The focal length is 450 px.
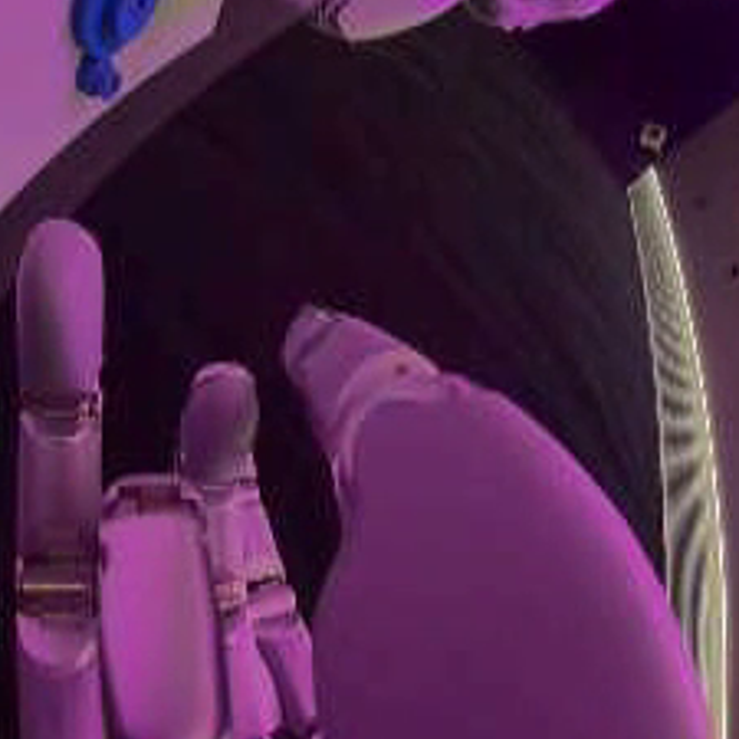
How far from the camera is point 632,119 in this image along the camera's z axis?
8.507ft

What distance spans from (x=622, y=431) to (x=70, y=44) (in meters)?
2.007

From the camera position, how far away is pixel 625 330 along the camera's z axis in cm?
204.3

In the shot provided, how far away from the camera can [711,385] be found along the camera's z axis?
179.6 centimetres

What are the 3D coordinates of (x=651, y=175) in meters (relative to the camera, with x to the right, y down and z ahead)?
(1.955, -1.171, 2.701)

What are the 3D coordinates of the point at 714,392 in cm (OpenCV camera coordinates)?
(165.9, 0.8, 176.7)

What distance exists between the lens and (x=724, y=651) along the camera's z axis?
1.229 meters

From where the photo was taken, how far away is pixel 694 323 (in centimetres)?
201.9

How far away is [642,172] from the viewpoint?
2763 mm

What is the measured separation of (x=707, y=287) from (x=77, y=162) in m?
2.684

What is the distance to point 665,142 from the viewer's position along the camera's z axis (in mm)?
2588

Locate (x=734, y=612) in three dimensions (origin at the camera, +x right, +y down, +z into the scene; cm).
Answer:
(145.1, 67.5, 126.5)

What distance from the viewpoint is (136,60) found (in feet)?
0.825

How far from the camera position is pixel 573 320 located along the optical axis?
1666mm

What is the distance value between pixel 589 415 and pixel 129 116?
64.66 inches
